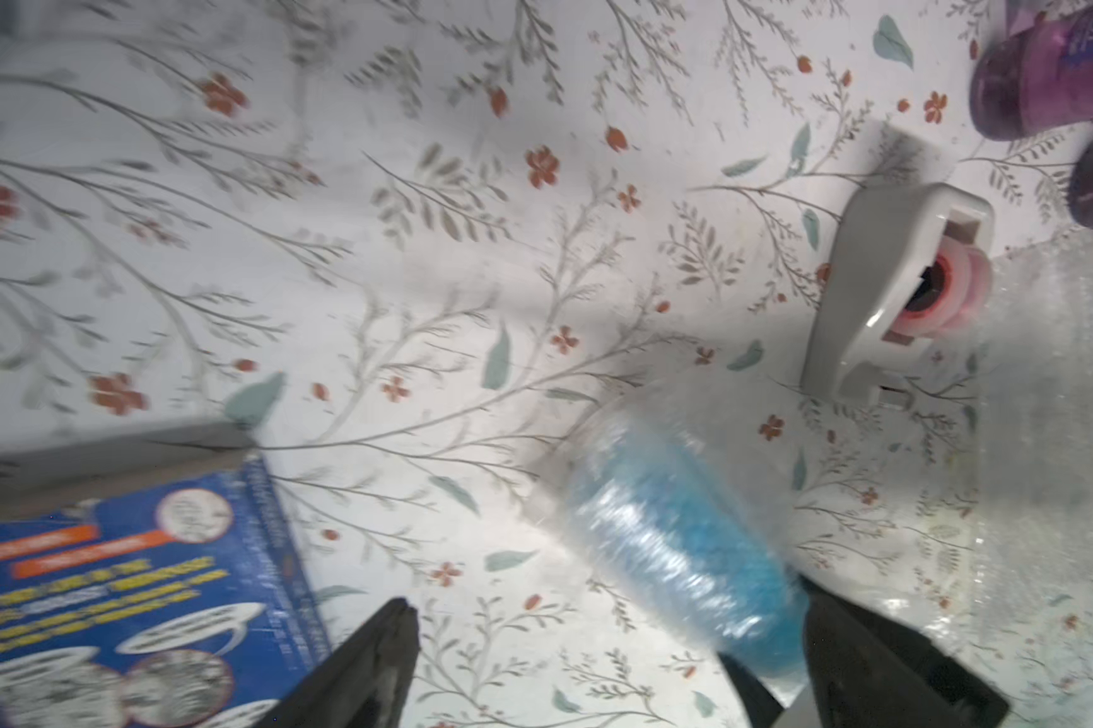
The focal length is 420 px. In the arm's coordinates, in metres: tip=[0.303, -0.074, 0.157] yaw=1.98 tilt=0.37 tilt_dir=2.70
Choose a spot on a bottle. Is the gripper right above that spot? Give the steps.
Bottle: at (1044, 77)
Going straight down, the gripper lands at: (531, 415)
Offset right in the picture ≈ 0.267 m
Offset up in the picture ≈ 0.164 m
Picture right, in the arm's axes = (cos(yaw), sin(yaw)) = (cos(1.98), sin(1.98)) = (-0.398, 0.917)
Picture up, in the arm's axes = (-sin(yaw), cos(yaw)) = (-0.917, -0.398)
Move = offset right × picture right + offset up × picture up = 0.267 × (-0.398, 0.917) + 0.164 × (-0.917, -0.398) = (-0.257, 0.180) m
New position = tip + move = (0.303, -0.074) + (-0.257, 0.180) = (0.046, 0.106) m
Distance to move = √((-0.257)² + 0.180²) = 0.314 m
Lined up (within 0.02 m)? 0.314 ≥ 0.02, so no
